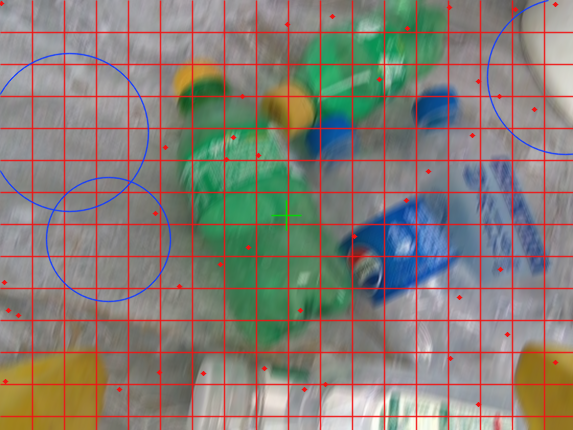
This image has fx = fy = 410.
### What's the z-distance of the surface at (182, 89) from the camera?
23.0 cm

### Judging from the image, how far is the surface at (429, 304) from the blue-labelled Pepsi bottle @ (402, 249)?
3.2 cm

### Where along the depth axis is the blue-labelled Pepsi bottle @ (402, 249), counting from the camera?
21.5 cm

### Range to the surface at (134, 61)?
25.8 cm

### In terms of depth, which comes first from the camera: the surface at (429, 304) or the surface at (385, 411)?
The surface at (385, 411)

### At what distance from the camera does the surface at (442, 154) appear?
26.3 cm

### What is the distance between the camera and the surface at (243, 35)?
29.5 cm

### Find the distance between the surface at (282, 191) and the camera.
19.4 cm

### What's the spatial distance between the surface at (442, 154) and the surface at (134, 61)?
20.5 cm

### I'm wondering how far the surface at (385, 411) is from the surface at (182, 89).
19.3 cm

